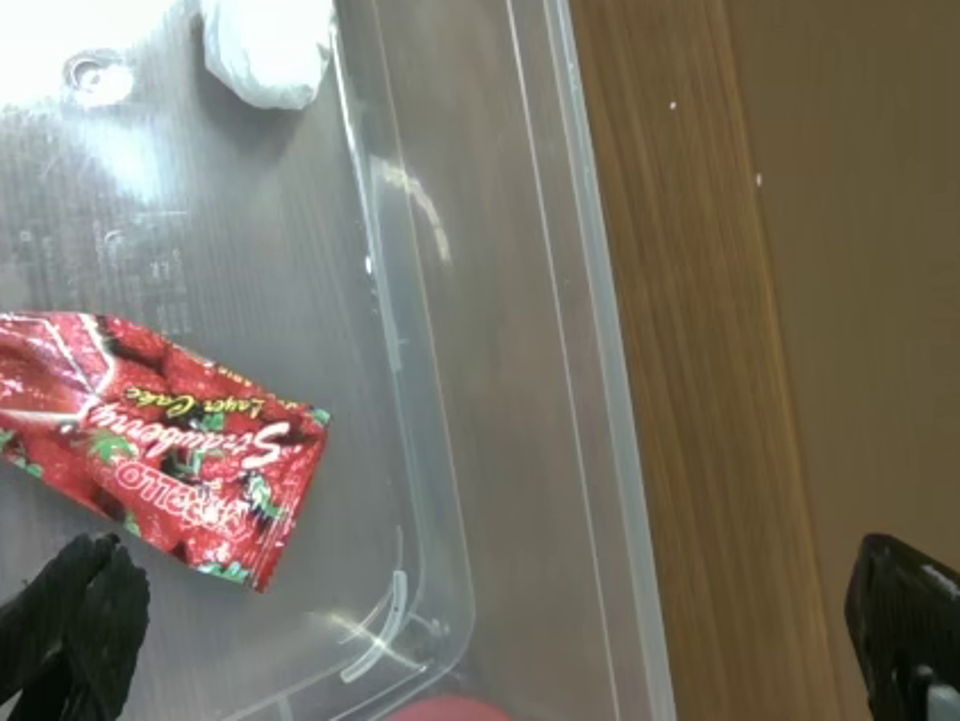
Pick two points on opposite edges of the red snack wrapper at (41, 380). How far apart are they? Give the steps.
Real size ≈ 4.0 cm
Edges: (5, 458), (73, 314)
Apparent size = √((73 - 5)² + (458 - 314)²) = 159 px
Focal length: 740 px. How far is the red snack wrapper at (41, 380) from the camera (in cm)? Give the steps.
Distance = focal length × real size / apparent size = 740 × 4.0 / 159 = 18.6 cm
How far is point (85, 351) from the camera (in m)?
0.197
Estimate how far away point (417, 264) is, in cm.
27.0
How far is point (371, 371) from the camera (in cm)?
26.5
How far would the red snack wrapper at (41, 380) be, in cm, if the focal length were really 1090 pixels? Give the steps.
Distance = focal length × real size / apparent size = 1090 × 4.0 / 159 = 27.4 cm
